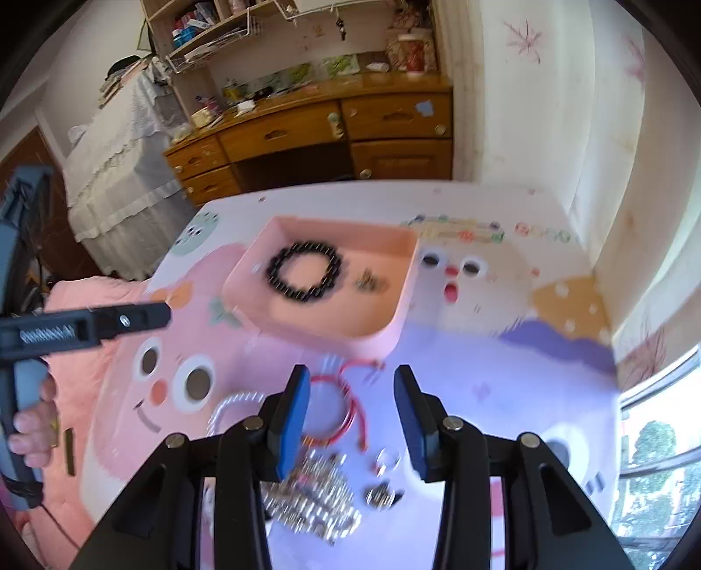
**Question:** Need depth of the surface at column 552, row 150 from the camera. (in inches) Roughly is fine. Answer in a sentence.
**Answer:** In this image, the depth of the surface at column 552, row 150 is roughly 10 in.

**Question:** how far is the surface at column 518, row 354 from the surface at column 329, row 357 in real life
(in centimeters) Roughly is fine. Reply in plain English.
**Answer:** Straight-line distance, the surface at column 329, row 357 to the surface at column 518, row 354: 17 cm.

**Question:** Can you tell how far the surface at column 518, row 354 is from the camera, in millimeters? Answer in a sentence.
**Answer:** The range from the camera to the surface at column 518, row 354 is 201 mm.

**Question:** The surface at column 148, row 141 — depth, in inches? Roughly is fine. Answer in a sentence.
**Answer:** The distance from the camera to the surface at column 148, row 141 is 32 in.

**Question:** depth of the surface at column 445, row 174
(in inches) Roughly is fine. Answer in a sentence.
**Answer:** The surface at column 445, row 174 sits 31 in from the camera.

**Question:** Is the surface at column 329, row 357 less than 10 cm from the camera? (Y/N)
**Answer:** N

